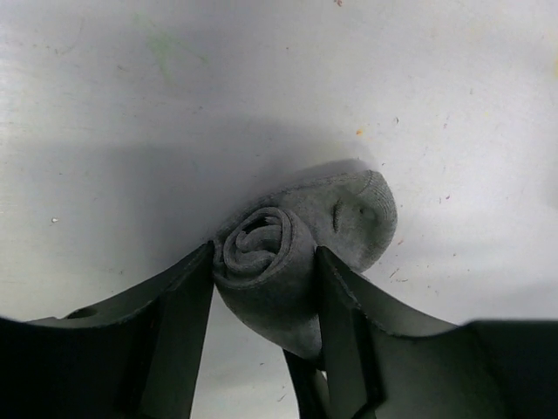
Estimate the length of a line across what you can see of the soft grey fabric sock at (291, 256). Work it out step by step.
Physical span ≈ 8.0 cm
Opposite edges: (248, 325), (344, 173)
Apparent span = √((344 − 248)² + (325 − 173)²) = 180 px
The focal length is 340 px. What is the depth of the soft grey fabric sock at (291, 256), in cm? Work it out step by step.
Depth = focal length × physical span ÷ apparent span = 340 × 8.0 ÷ 180 = 15.1 cm
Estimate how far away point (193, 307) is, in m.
0.118
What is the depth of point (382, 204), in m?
0.167
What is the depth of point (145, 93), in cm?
10.8
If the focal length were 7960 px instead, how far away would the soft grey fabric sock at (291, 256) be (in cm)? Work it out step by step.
Depth = focal length × physical span ÷ apparent span = 7960 × 8.0 ÷ 180 = 353.8 cm
